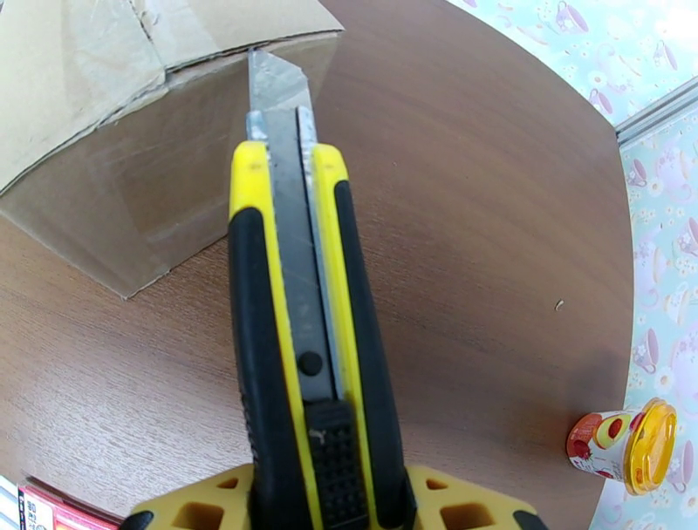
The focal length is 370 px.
### Find the depth of the spot at <617, 130>. Report lengths in cm. Roughly is fine. Spell it out.
forty-eight centimetres

### Please tell me the depth of the yellow-and-black utility knife at <301, 288> as seen from the camera. Report lengths in cm. Roughly is fine. Spell it out.
eight centimetres

### Judging from the image, how far is the yellow-and-black utility knife at <301, 288> from the spot at <165, 222>, in cm? Roughly is fine. Spell it out.
eleven centimetres

### Identify whichever of the spot at <372, 329> and the spot at <496, 21> lies farther from the camera.
the spot at <496, 21>

### Give me the depth of the spot at <241, 317>. Report lengths in cm. Roughly is fine. Spell it out.
seven centimetres

### The spot at <165, 222> — depth, in cm? Roughly is fine. Spell it out.
sixteen centimetres

### What is the distance between the camera and the spot at <593, 297>, in cm? Roughly is fine. Spell it out.
thirty-four centimetres

### distance camera the spot at <118, 488>
Report lengths in cm. Roughly is fine. Spell it out.
nineteen centimetres

